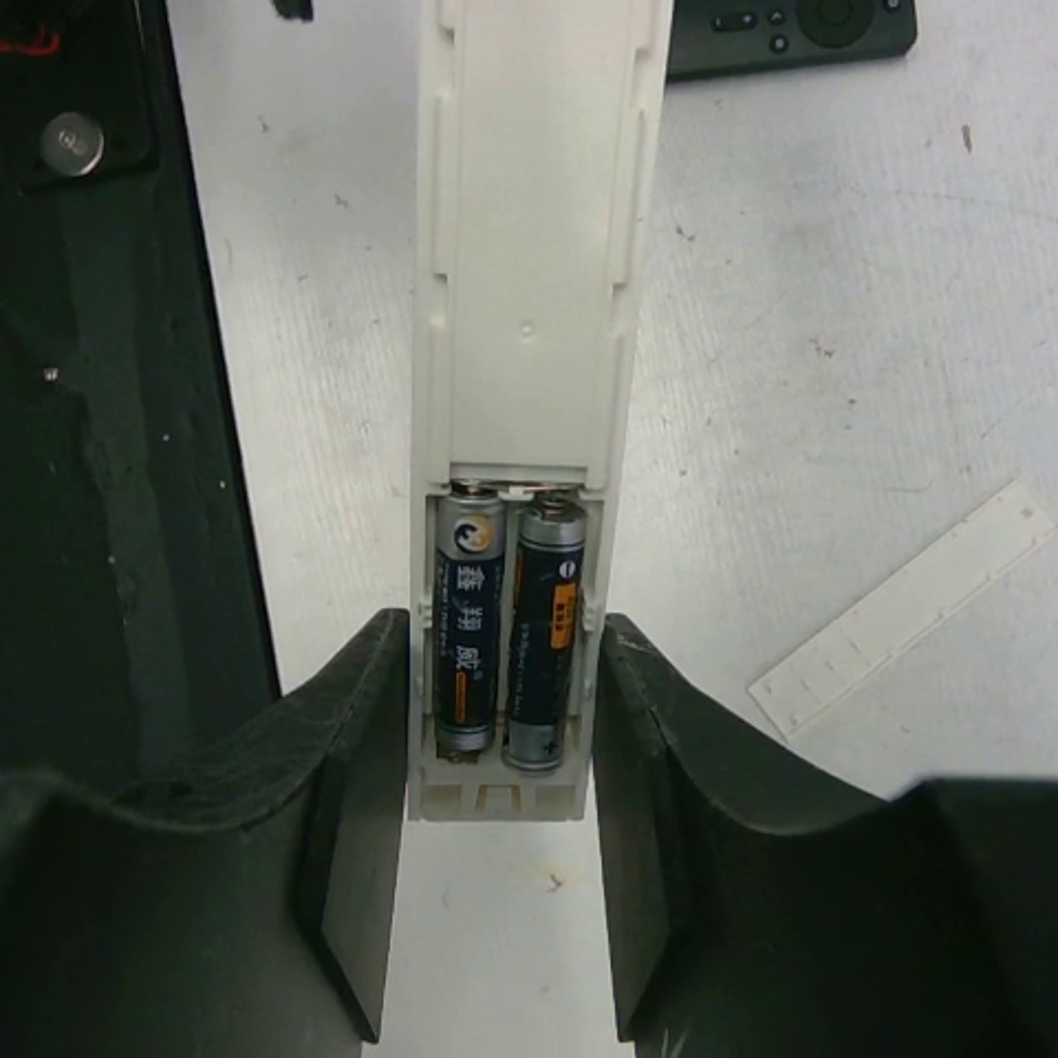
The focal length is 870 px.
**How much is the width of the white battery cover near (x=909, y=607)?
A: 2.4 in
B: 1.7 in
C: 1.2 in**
C

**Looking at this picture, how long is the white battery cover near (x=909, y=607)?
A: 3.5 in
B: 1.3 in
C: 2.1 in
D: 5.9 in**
D

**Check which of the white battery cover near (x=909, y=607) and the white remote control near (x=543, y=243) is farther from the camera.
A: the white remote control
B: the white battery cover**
B

